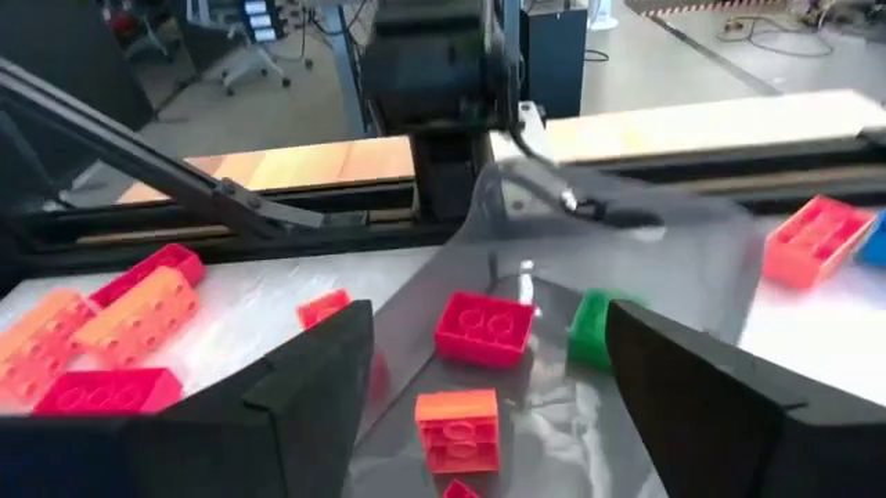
**For my lab report, what is the width of the red block seen at (x=485, y=329)? No need to be exact.**
5 cm

**Estimate how far from the lens the green block seen at (x=593, y=327) is.
1. 24 cm
2. 14 cm**
1

**Is it the orange block seen at (x=457, y=422) or the red block seen at (x=485, y=329) that's farther from the camera?
1. the red block
2. the orange block**
1

